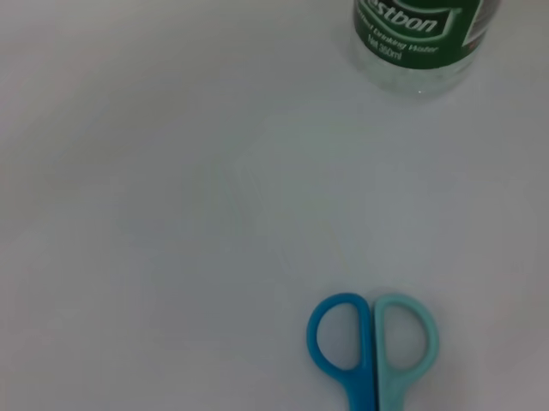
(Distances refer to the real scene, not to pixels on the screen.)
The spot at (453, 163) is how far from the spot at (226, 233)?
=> roughly 4 inches
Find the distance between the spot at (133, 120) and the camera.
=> 10 inches from the camera.
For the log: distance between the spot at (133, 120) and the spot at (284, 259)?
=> Straight line: 4 inches.
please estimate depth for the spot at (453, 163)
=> I'd estimate 9 inches.
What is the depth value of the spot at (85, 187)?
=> That's 10 inches.
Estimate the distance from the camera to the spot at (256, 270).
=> Roughly 9 inches from the viewpoint.
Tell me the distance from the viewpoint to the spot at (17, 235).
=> It's roughly 10 inches from the lens.
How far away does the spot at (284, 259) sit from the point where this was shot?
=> It's about 9 inches away.
